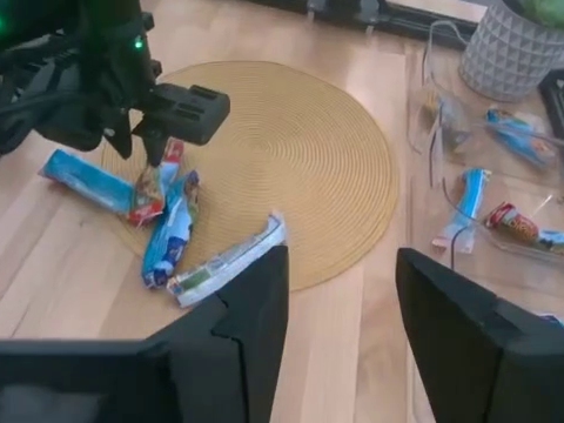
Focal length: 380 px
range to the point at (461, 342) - 3 inches
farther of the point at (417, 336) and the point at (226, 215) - the point at (226, 215)
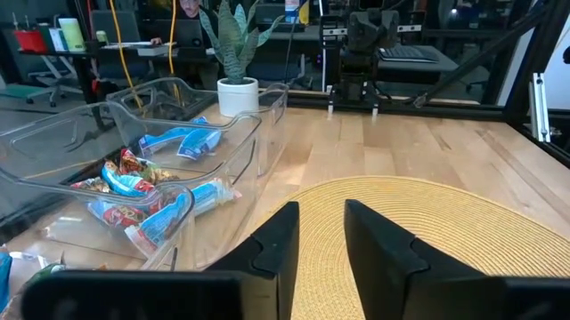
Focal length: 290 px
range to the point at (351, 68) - 27 inches
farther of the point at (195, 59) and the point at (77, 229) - the point at (195, 59)
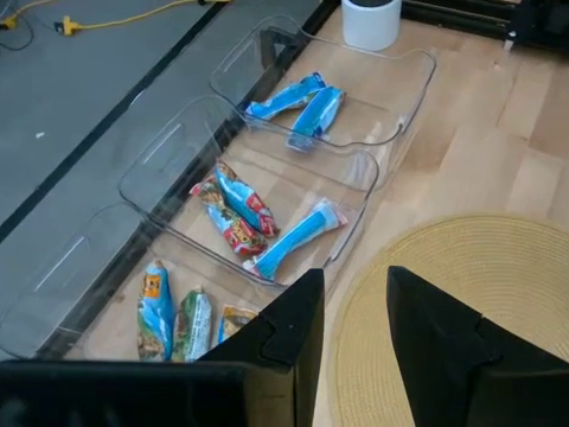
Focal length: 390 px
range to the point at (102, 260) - 18 inches
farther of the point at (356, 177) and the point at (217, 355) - the point at (356, 177)
